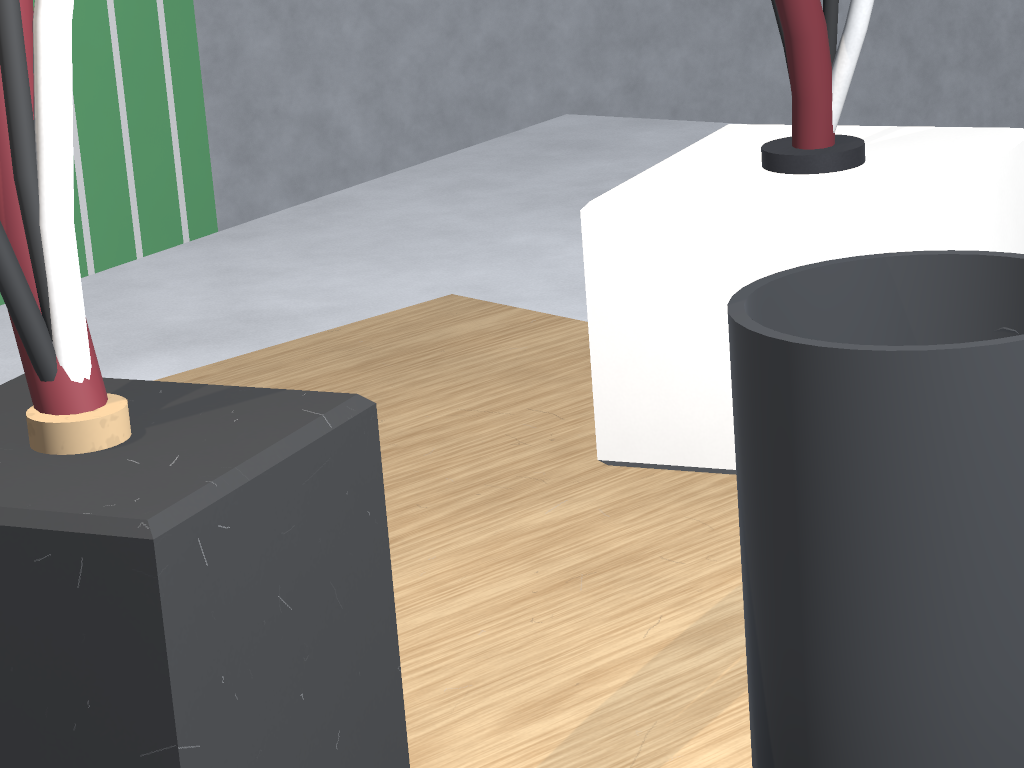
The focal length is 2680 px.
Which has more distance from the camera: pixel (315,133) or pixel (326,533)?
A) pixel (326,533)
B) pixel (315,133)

B

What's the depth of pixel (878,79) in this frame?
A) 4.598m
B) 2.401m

A

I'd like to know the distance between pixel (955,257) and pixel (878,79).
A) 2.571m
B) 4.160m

B

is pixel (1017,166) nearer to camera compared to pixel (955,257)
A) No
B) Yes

A

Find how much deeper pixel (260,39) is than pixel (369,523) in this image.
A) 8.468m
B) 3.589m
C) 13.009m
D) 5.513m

B

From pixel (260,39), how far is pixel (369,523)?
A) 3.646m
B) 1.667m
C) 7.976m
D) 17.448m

A

